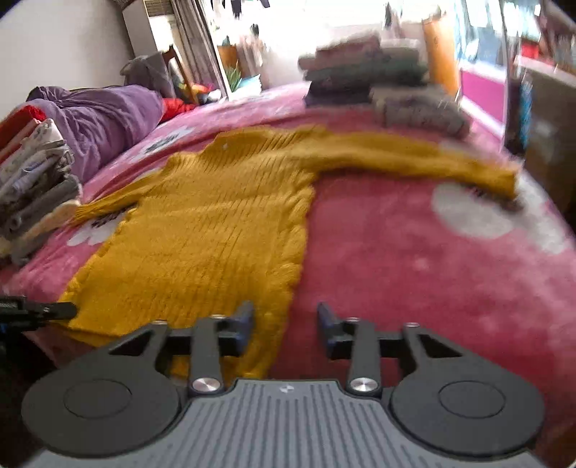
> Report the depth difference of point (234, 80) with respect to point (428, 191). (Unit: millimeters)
2220
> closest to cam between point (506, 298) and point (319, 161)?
point (506, 298)
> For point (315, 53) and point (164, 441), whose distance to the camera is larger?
point (315, 53)
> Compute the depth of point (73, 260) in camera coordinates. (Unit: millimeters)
320
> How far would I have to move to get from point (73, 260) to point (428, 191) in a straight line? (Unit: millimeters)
485
